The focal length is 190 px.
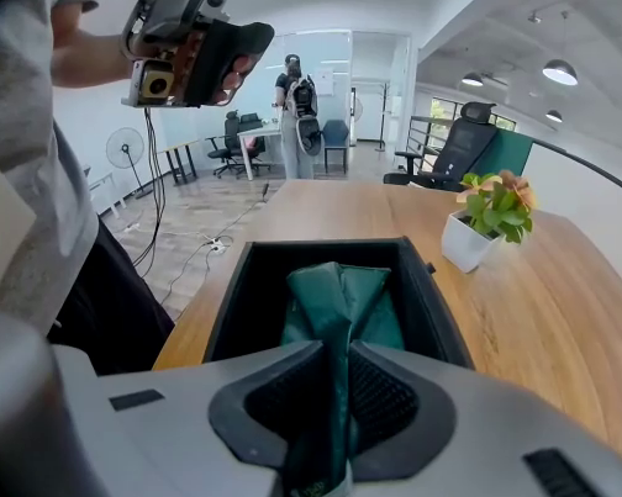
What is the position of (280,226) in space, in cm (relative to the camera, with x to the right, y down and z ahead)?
(-5.4, -3.9, 33.3)

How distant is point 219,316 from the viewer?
0.338 feet

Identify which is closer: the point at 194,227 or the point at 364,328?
the point at 364,328

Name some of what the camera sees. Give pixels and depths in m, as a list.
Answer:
- dark green tissue (338, 307): 0.118 m

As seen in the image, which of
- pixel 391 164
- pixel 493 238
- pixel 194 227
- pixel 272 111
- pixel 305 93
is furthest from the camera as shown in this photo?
pixel 391 164

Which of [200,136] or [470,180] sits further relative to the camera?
[200,136]

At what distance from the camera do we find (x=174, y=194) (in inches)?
115.06

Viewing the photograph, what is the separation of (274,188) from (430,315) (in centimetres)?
277.8

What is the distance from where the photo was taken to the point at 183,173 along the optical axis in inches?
128.76

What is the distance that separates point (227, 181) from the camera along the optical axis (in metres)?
3.076

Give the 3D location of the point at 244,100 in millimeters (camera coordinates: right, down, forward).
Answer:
(-1280, -2644, 2832)

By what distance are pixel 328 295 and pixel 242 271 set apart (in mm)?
61

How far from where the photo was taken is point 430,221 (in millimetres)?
309

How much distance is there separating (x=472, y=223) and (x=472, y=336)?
147 mm

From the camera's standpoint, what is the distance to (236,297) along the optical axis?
0.114 metres

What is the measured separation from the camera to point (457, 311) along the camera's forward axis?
16.7 centimetres

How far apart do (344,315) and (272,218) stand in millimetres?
278

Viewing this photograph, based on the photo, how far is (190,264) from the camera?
1504 millimetres
